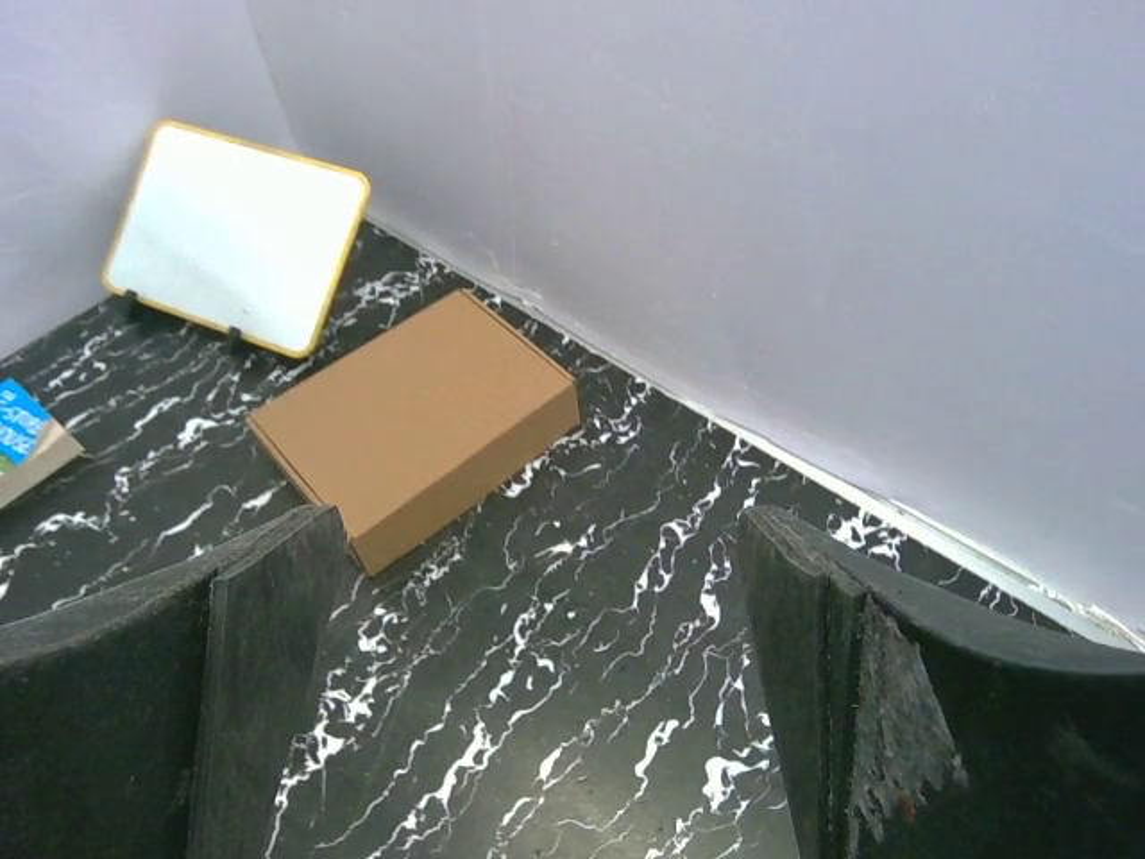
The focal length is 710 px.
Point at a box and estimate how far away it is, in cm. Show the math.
Location: (415, 425)
Edge pixels: (308, 498), (526, 342)
Span in pixels = √((526 - 308)² + (498 - 342)²) = 268 px
Actual span ≈ 25.6 cm
Distance = focal length × actual span / span in pixels = 710 × 25.6 / 268 = 67.8 cm
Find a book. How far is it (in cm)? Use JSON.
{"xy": [38, 446], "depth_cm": 68.2}
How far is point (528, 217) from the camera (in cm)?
76.3
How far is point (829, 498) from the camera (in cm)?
68.2
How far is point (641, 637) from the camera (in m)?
0.601
